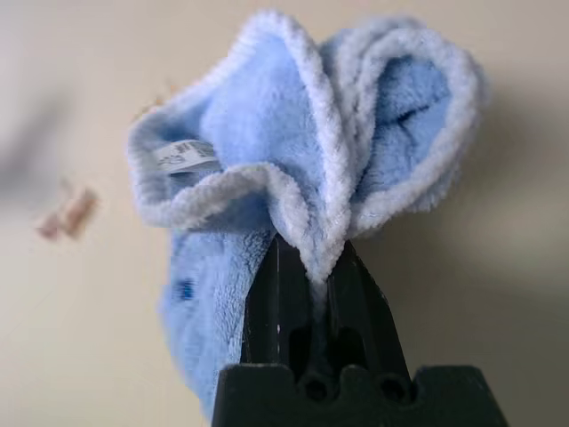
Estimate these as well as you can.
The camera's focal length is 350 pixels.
<question>closer to camera: point column 211, row 91 or point column 276, row 331?
[A] point column 276, row 331
[B] point column 211, row 91</question>
<answer>A</answer>
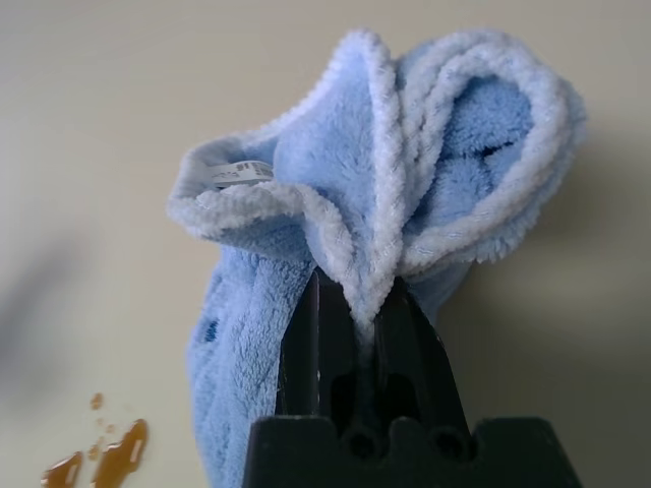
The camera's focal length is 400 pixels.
<question>closer to camera: point column 356, row 281 or point column 484, row 269?
[A] point column 484, row 269
[B] point column 356, row 281</question>
<answer>B</answer>
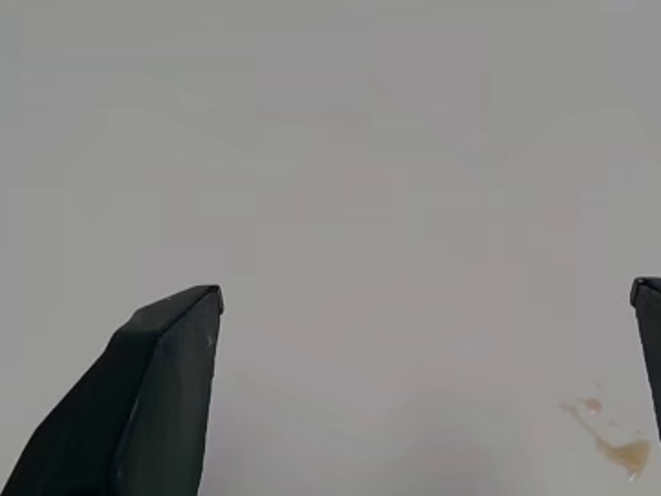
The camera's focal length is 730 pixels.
<question>closer to camera: point column 6, row 366 or point column 508, row 57?
[A] point column 508, row 57
[B] point column 6, row 366</question>
<answer>B</answer>
